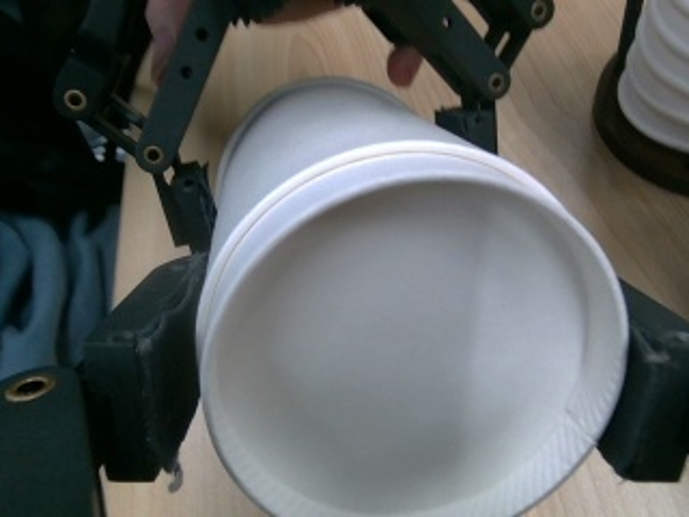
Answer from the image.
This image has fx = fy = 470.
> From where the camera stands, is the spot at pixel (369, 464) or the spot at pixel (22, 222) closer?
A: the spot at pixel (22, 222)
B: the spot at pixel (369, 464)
B: the spot at pixel (369, 464)
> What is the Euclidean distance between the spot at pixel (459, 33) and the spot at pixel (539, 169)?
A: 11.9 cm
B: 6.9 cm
A: 11.9 cm
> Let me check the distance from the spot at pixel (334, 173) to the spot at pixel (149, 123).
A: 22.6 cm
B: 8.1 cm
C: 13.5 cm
B: 8.1 cm
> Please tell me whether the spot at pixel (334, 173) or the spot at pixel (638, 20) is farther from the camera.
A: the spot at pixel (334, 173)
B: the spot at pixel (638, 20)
B: the spot at pixel (638, 20)
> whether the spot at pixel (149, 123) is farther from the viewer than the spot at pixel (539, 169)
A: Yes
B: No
B: No
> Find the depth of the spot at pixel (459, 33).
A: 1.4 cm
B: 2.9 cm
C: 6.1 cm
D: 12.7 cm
D: 12.7 cm
